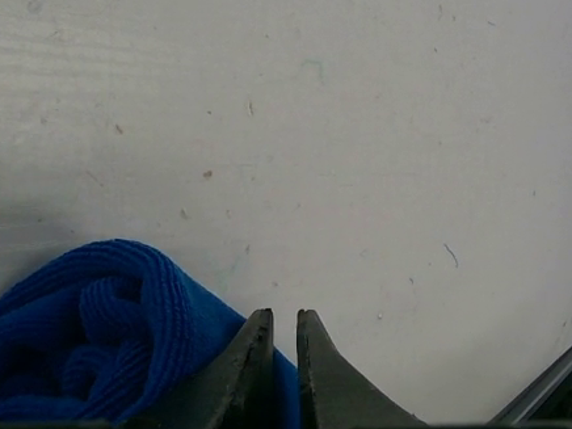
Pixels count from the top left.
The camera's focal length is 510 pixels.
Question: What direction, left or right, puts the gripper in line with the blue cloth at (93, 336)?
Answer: left

